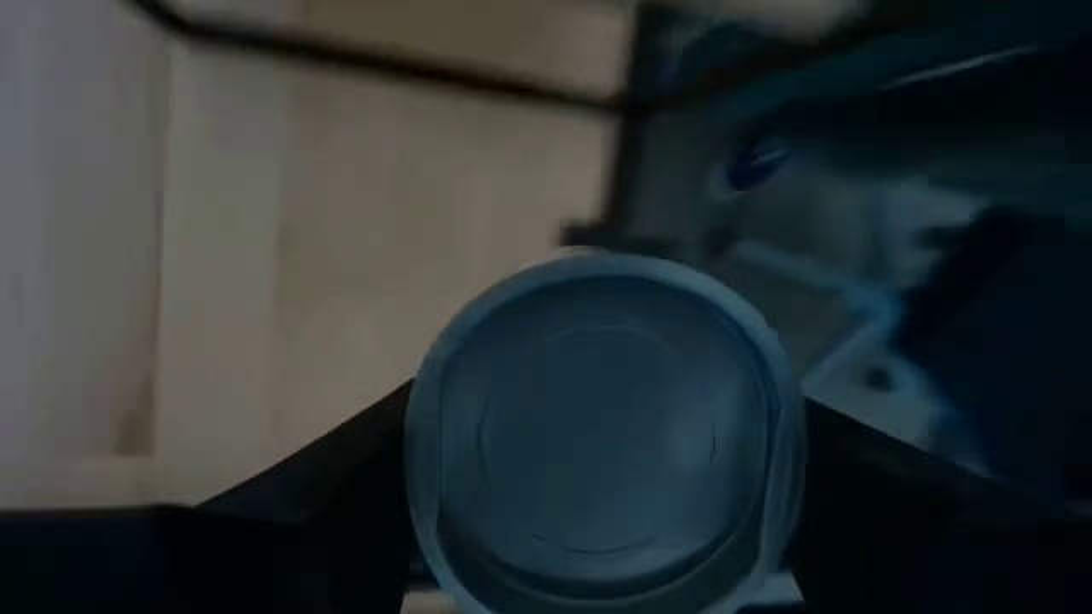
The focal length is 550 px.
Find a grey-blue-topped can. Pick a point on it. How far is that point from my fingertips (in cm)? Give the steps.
Where the fingertips would meet: pixel (601, 408), depth ~ 11.0 cm
Grey-blue-topped can: pixel (596, 425), depth ~ 9.0 cm
Ahead = object depth - fingertip depth = 9.0 - 11.0 = -2.0 cm
Right of the fingertips ~ -0.3 cm
Down from the fingertips ~ -0.1 cm
Straight-line distance = sqrt(ahead**2 + right**2 + down**2) = sqrt((-2.0)**2 + (-0.3)**2 + (-0.1)**2) = 2.0 cm
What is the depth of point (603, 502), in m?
0.091
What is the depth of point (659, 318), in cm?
8.8
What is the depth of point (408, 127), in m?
0.245
